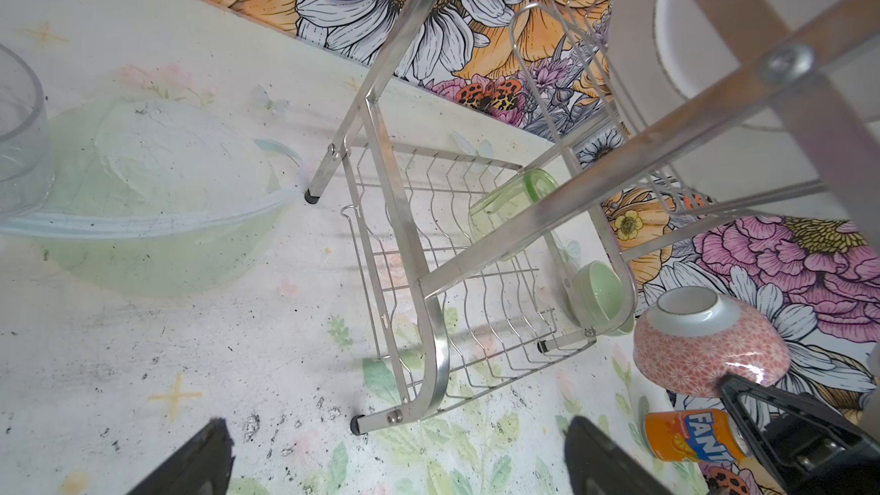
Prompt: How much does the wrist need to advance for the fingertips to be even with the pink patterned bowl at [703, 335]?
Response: about 17 centimetres

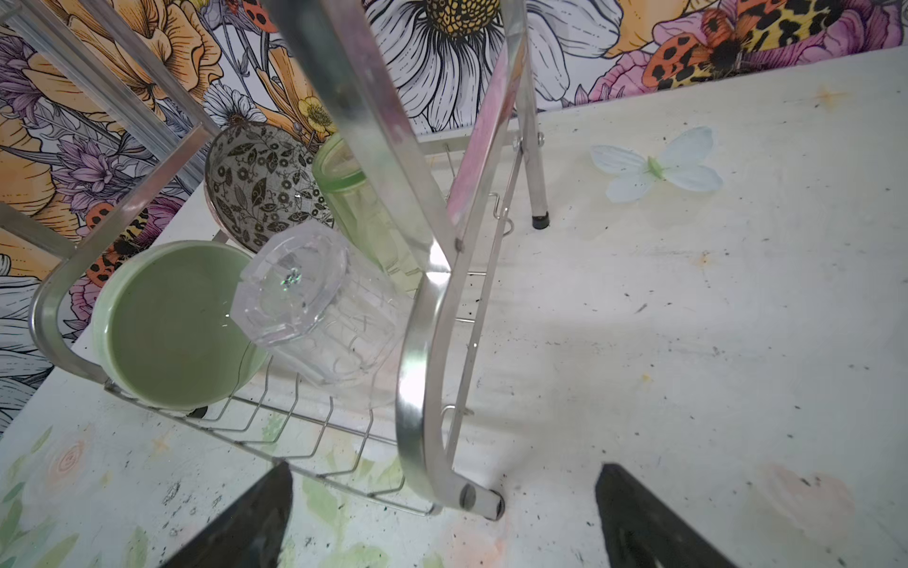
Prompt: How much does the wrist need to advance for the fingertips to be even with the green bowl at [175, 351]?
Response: about 12 centimetres

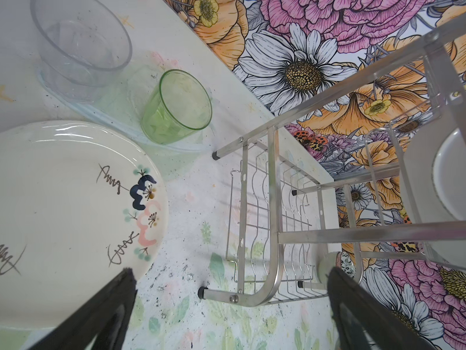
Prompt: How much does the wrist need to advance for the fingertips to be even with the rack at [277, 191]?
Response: about 16 centimetres

